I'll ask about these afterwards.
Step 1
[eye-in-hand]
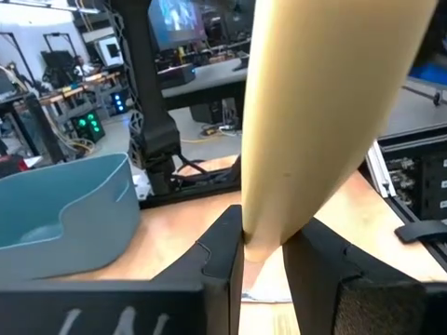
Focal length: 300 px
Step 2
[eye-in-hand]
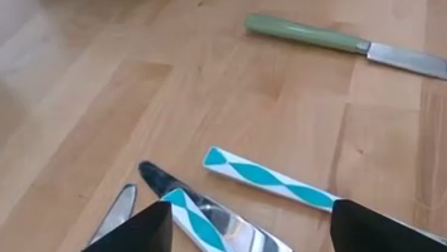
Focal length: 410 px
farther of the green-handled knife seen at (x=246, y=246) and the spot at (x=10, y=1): The spot at (x=10, y=1)
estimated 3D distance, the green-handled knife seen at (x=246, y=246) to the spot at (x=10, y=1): 42.2 cm
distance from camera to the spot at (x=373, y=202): 23.7 cm
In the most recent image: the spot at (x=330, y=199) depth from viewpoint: 23.2 cm
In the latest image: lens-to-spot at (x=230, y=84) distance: 32.7 cm
